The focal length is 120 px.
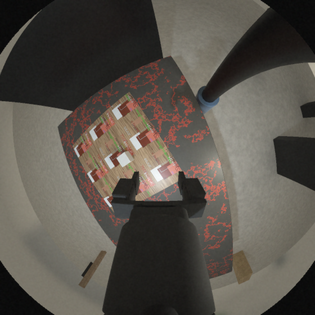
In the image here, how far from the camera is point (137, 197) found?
50.0cm

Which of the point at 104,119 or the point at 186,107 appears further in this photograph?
the point at 104,119

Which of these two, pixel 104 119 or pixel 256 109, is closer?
pixel 104 119

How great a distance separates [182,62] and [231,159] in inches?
45.67

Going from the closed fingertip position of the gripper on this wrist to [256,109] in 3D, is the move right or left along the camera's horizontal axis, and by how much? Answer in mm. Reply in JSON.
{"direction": "right", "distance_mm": 1119}

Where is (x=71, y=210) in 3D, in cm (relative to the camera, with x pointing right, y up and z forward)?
(-148.2, -90.8, 149.7)

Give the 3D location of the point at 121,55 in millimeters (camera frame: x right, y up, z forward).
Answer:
(-184, 523, 422)

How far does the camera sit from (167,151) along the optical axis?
449 mm

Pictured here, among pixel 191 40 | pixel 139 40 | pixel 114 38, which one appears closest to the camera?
pixel 114 38

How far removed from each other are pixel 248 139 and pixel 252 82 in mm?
710

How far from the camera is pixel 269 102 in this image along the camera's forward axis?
846mm

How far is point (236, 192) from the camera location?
3.570ft

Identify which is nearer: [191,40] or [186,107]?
[186,107]

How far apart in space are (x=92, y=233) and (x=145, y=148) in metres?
2.040

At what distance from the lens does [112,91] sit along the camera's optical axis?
0.439 metres

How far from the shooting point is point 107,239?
147.7cm

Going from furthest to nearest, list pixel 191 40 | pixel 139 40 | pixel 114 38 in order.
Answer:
pixel 191 40 > pixel 139 40 > pixel 114 38

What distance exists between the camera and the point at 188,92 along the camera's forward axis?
1.315 ft

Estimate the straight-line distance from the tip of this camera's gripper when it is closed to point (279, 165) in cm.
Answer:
169.0

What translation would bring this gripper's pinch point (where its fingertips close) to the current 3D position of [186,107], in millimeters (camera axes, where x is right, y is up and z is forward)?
(110, 220, 249)

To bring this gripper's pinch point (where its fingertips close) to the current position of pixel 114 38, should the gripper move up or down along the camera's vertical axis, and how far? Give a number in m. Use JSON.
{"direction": "up", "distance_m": 0.537}

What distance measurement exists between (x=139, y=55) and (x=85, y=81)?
33.6cm

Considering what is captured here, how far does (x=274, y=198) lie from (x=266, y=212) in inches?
9.61

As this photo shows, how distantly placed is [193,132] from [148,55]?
528 mm

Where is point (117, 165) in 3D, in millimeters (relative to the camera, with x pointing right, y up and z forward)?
(-172, -33, 487)

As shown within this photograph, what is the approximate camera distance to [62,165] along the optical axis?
53.77 inches

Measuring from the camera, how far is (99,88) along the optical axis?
61.2cm
